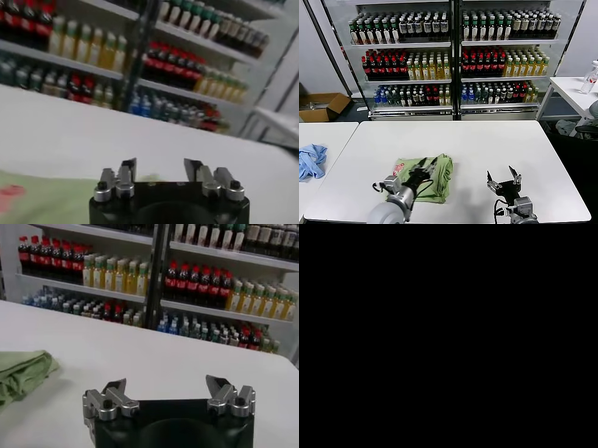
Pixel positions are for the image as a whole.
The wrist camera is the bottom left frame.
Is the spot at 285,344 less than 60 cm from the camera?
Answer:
no
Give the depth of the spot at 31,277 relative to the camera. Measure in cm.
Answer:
139.5 cm
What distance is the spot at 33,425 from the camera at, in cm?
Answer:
29.3 cm
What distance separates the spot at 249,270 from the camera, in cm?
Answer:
143.7 cm
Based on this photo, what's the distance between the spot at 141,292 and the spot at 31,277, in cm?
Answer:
74.0 cm
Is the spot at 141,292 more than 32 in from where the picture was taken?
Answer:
yes
